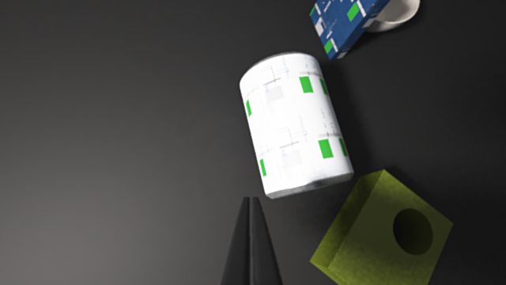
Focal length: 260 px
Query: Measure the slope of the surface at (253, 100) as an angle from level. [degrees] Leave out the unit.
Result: 66
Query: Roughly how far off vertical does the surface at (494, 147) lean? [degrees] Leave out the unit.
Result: 90
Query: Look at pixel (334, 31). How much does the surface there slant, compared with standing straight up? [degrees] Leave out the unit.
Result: 0
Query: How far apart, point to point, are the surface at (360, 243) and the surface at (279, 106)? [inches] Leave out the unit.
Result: 5
